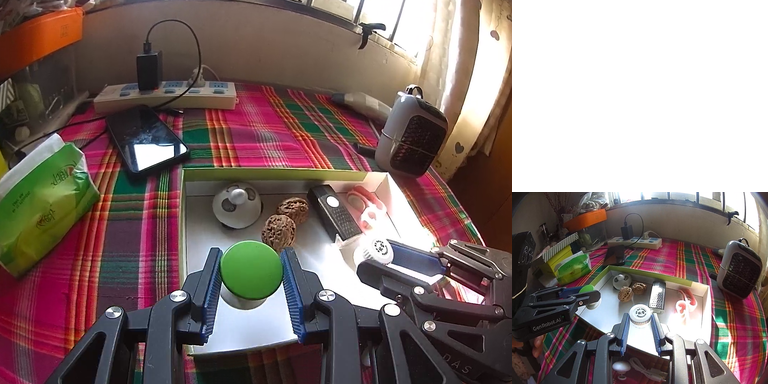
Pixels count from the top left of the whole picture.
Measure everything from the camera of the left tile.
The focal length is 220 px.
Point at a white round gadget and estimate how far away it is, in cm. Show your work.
Location: (237, 205)
Opposite edges: (215, 217), (259, 195)
Span in the image = sqrt((259 - 215)**2 + (217 - 195)**2) = 49 px
Actual span ~ 4.3 cm
Distance = focal length * actual span / span in the image = 220 * 4.3 / 49 = 19.3 cm
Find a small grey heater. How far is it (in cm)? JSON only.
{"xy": [412, 134], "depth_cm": 24.3}
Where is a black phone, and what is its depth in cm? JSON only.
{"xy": [146, 143], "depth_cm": 24.0}
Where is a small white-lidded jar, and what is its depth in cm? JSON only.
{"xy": [376, 250], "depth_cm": 13.2}
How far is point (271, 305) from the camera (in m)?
0.150
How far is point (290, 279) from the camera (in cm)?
9.0
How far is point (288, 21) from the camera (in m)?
0.367
